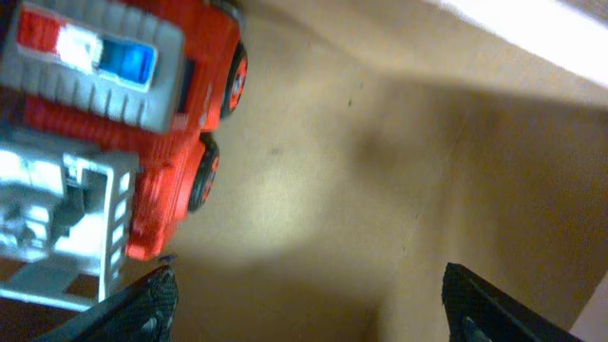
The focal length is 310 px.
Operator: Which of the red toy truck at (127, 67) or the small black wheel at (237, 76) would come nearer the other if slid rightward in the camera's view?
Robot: the red toy truck
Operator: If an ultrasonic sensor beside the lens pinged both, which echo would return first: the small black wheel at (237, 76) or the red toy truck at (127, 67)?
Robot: the red toy truck
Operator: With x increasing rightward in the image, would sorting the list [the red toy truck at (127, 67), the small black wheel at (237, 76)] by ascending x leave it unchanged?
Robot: yes
